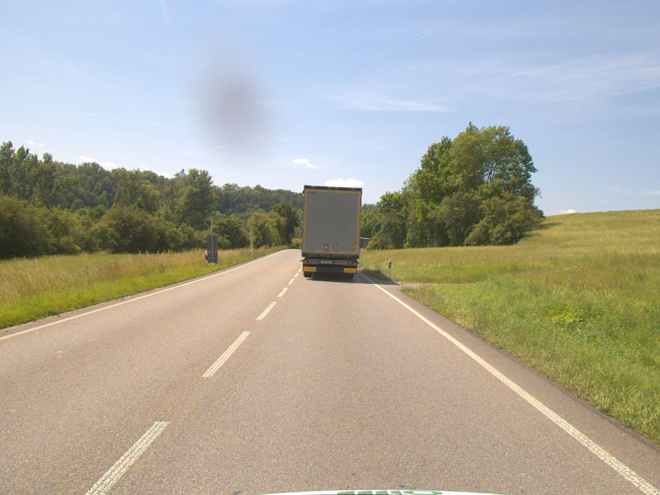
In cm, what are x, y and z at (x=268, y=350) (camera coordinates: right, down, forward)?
(-90, 144, 980)

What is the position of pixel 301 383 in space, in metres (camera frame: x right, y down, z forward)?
(-0.32, 1.47, 7.58)

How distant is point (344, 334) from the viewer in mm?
11721

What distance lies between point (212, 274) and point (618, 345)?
22508mm

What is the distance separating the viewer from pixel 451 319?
1508 cm

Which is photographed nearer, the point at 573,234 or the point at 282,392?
the point at 282,392

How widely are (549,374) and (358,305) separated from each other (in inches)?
381

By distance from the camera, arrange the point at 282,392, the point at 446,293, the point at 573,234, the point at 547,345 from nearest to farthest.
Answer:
the point at 282,392 → the point at 547,345 → the point at 446,293 → the point at 573,234

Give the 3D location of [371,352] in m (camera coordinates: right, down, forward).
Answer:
(0.61, 1.47, 9.78)

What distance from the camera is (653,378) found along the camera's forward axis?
789 centimetres

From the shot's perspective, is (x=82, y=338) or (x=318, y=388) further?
(x=82, y=338)

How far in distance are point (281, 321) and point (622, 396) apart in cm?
760

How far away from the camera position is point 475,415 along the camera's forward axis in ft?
20.3

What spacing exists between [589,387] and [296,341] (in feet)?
15.6

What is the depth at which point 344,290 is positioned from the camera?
929 inches

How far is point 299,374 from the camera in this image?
8.07m

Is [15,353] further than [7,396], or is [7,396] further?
[15,353]

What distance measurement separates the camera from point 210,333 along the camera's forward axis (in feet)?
37.6

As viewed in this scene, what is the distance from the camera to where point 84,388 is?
7.17 meters

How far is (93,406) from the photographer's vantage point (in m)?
6.31

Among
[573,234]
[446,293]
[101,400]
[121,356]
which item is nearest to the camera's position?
[101,400]

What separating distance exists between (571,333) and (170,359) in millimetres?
7700

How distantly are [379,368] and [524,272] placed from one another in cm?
1918
